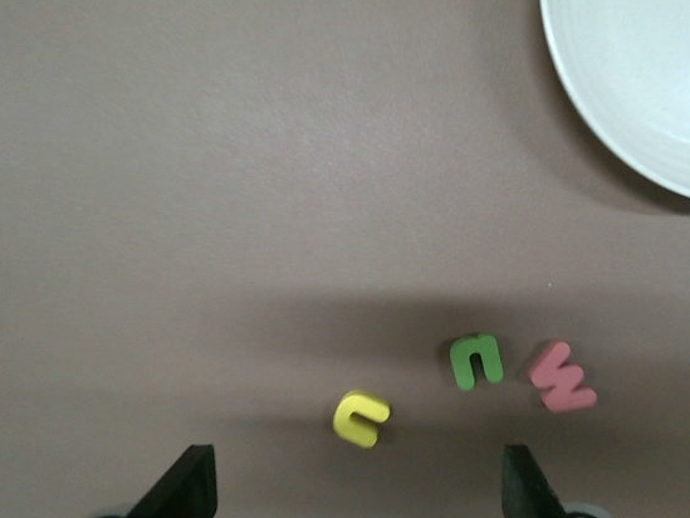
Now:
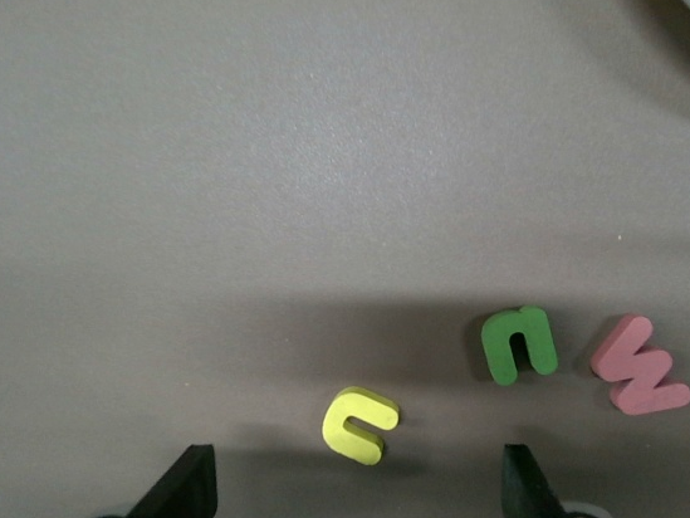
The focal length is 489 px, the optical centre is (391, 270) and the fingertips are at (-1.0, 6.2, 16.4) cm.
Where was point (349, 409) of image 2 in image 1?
[353, 407]
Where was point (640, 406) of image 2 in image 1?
[561, 405]
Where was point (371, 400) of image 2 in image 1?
[369, 400]
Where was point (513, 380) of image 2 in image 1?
[472, 386]
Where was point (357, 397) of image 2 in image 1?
[359, 398]
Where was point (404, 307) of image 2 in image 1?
[393, 331]
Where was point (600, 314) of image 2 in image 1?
[534, 340]
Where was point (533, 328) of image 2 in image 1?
[486, 350]
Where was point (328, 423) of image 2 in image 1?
[337, 417]
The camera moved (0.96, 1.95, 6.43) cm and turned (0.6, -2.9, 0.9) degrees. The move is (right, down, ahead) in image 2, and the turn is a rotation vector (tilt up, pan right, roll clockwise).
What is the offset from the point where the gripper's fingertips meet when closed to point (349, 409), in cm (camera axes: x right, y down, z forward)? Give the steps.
In image 1: (353, 407)
Lens distortion: small
With the camera's turn undone = (353, 407) rotated by (-0.6, 2.9, -0.9) degrees = (380, 413)
Parallax in x = 380 − 349 = 31 px
Pixels from centre = 380 − 391 = -11 px
Depth = (focal length × move right − pixels from centre × move ahead) / parallax = (489 × 0.96 − (-11) × 6.43) / 31 = (469.44 − (-70.73)) / 31 = 540.17 / 31 = 17.4 cm
Right of the camera = (x − centre x) × depth / focal length = (349 − 391) × 17.4 / 489 = -1.5 cm
Down from the camera = (y − centre y) × depth / focal length = (409 − 270) × 17.4 / 489 = 4.9 cm
From the fingertips = (right, down, depth) − fingertips = (-1.5, 4.9, 17.4) − (-1.0, 6.2, 16.4) = (-0.5, -1.3, 1.0) cm
Between the fingers? maybe
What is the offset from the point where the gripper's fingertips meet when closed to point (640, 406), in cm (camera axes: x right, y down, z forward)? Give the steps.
In image 1: (561, 405)
Lens distortion: small
With the camera's turn undone = (561, 405) rotated by (-0.6, 2.9, -0.9) degrees = (592, 410)
Parallax in x = 592 − 640 = -48 px
Pixels from centre = 592 − 391 = 201 px
Depth = (focal length × move right − pixels from centre × move ahead) / parallax = (489 × 0.96 − 201 × 6.43) / (-48) = (469.44 − 1292.43) / (-48) = -822.99 / (-48) = 17.1 cm
Right of the camera = (x − centre x) × depth / focal length = (640 − 391) × 17.1 / 489 = 8.7 cm
Down from the camera = (y − centre y) × depth / focal length = (406 − 270) × 17.1 / 489 = 4.8 cm
From the fingertips = (right, down, depth) − fingertips = (8.7, 4.8, 17.1) − (-1.0, 6.2, 16.4) = (9.7, -1.4, 0.7) cm
Between the fingers? no
